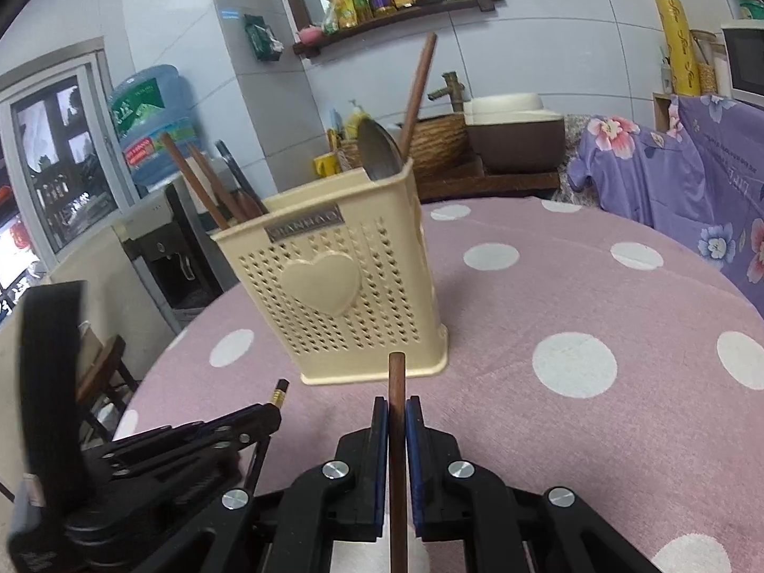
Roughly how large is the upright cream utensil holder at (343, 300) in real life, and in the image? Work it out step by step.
Real size ≈ 16.9 cm
Edges: (309, 183), (349, 382)
Apparent size = √((349 - 309)² + (382 - 183)²) = 203 px
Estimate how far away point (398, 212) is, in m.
0.18
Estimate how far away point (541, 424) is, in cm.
19.5
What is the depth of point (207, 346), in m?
0.40
